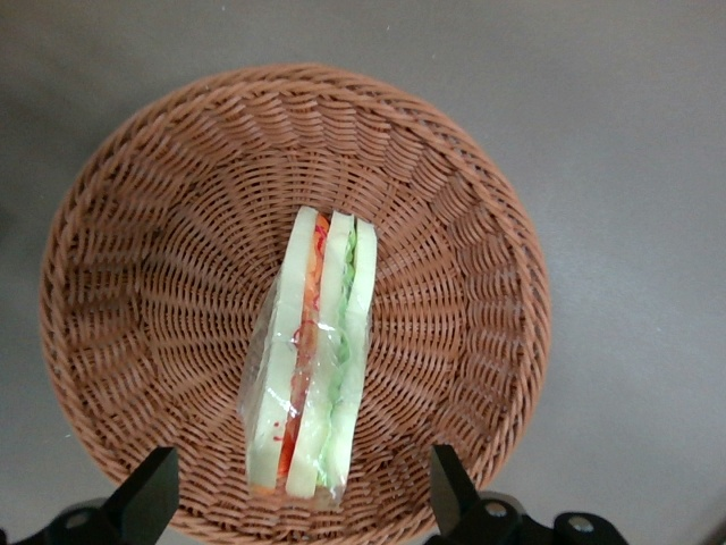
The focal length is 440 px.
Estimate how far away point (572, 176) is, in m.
0.290
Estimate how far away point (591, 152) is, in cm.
28.7
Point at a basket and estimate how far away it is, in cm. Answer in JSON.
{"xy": [137, 251], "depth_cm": 28.0}
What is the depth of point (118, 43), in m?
0.277
